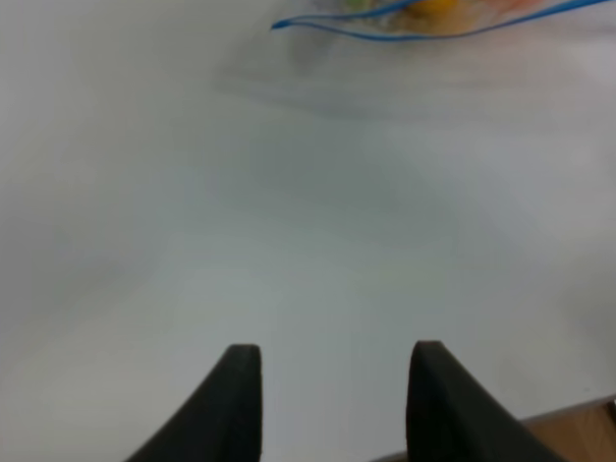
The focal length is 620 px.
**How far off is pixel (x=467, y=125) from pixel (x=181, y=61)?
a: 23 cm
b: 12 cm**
a: 23 cm

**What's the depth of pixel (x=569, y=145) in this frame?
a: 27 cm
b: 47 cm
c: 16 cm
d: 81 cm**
b: 47 cm

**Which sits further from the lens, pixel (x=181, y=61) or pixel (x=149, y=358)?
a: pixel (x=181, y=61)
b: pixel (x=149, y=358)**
a: pixel (x=181, y=61)

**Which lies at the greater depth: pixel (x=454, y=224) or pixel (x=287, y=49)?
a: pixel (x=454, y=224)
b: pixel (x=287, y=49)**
b: pixel (x=287, y=49)

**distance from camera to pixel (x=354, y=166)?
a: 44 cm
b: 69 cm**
a: 44 cm

